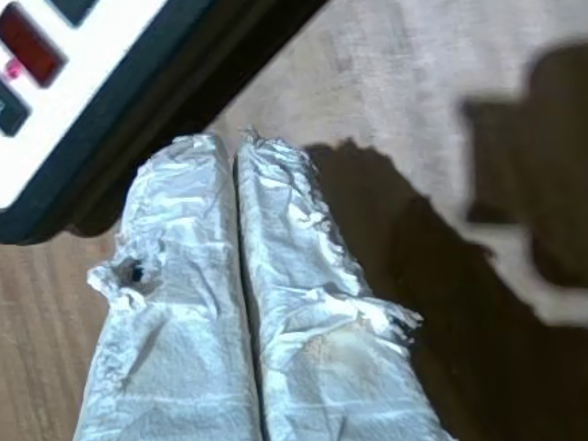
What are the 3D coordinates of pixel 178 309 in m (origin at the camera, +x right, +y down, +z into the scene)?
(-0.012, 0.009, 0.089)

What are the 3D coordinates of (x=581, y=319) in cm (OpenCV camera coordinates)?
(5.2, 1.8, 16.9)

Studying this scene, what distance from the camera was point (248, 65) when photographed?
17.6 centimetres

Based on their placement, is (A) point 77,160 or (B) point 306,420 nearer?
(B) point 306,420

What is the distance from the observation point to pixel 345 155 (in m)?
0.17

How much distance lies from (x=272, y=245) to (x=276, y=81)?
0.08 meters

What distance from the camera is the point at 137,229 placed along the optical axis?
0.10 metres

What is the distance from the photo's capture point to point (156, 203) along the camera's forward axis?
0.338ft

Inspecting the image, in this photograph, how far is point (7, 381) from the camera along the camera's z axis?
0.20 metres

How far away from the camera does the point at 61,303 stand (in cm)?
19.3

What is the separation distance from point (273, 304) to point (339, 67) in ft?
0.29

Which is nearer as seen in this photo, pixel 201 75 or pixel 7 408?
pixel 201 75

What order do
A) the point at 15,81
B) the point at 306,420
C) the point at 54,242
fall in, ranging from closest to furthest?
the point at 306,420 → the point at 15,81 → the point at 54,242

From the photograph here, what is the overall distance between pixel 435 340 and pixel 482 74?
0.05 meters

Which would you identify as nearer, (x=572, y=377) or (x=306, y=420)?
(x=306, y=420)

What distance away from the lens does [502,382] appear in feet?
0.57

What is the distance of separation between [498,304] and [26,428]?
112mm

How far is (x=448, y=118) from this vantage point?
0.17 metres

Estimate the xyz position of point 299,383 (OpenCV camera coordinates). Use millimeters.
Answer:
(0, 16, 85)

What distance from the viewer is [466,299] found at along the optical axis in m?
0.17

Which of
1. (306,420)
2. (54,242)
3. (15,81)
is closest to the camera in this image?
(306,420)

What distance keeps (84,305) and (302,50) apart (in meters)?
0.07
